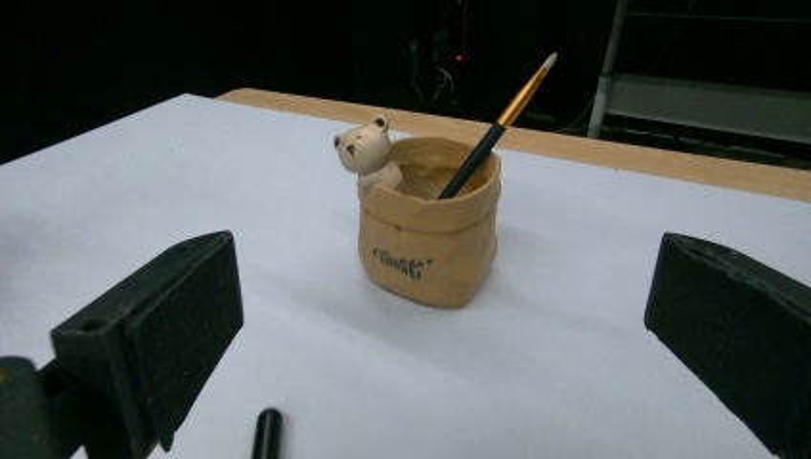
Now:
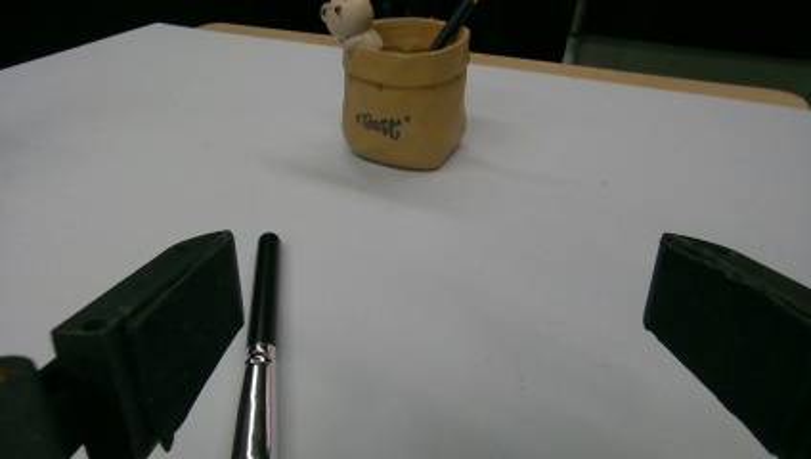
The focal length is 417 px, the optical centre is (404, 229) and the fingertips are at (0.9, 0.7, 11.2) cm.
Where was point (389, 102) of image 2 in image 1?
[409, 243]
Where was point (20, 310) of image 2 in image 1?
out of view
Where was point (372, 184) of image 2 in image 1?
[390, 325]
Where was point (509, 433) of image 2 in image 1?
out of view
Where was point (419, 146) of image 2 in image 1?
[443, 287]
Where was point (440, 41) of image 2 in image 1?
[462, 175]
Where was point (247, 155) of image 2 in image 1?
[258, 276]
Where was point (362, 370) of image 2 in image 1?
out of view
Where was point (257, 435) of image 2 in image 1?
out of view
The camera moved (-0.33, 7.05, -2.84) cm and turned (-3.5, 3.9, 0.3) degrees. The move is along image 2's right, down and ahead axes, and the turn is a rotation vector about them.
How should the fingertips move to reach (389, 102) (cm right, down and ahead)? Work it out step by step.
In image 1: (409, 243)
Lens distortion: small
Corrected for the turn = (409, 243) rotated by (3.5, -3.9, -0.3) degrees = (381, 218)
Shift in y = 218 − 102 = 116 px
Pixels from centre = 218 − 229 = -11 px
Depth = (focal length × move down − pixels from centre × move ahead) ÷ shift = (417 × 7.05 − (-11) × (-2.84)) ÷ 116 = (2939.85 − 31.24) ÷ 116 = 2908.61 ÷ 116 = 25.1 cm
Right of the camera = (x − centre x) × depth ÷ focal length = (389 − 404) × 25.1 ÷ 417 = -0.9 cm
Down from the camera = (y − centre y) × depth ÷ focal length = (102 − 229) × 25.1 ÷ 417 = -7.6 cm
Offset = (right, down, depth) − fingertips = (-0.9, -7.6, 25.1) − (0.9, 0.7, 11.2) = (-1.8, -8.3, 13.9) cm
Between the fingers? no
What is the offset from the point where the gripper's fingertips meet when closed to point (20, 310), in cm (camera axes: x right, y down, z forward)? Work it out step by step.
In image 1: out of view, so can't triangulate
Estimated depth ≈ 20.0 cm
Right of the camera ≈ -18.6 cm
Down from the camera ≈ 4.0 cm
Offset = (right, down, depth) − fingertips = (-18.6, 4.0, 20.0) − (0.9, 0.7, 11.2) = (-19.5, 3.3, 8.8) cm
Between the fingers? no
